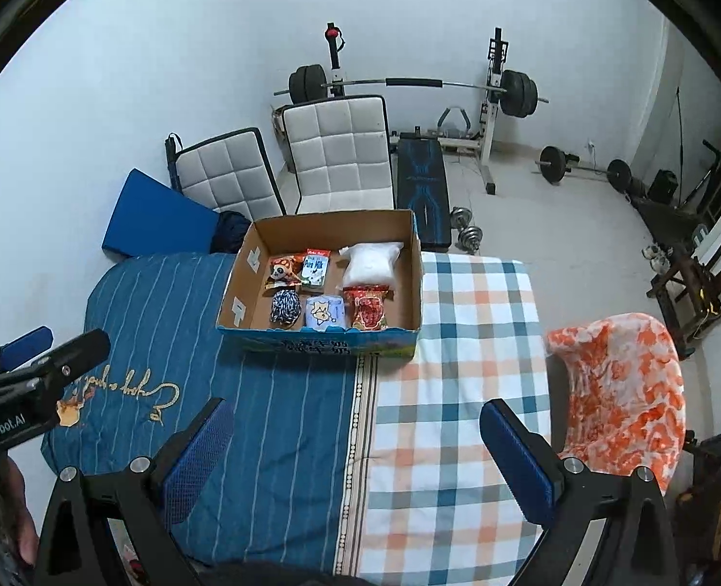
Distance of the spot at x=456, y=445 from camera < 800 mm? yes
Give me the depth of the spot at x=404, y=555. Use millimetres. In camera coordinates, the spot at x=404, y=555 has a depth of 284 mm.
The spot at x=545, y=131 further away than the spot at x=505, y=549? yes
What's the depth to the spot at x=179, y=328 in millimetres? The camera sees the spot at x=179, y=328 at a depth of 517 mm.
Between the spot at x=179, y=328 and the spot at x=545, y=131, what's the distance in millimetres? The estimated distance from the spot at x=545, y=131 to the spot at x=179, y=328 is 2553 mm.
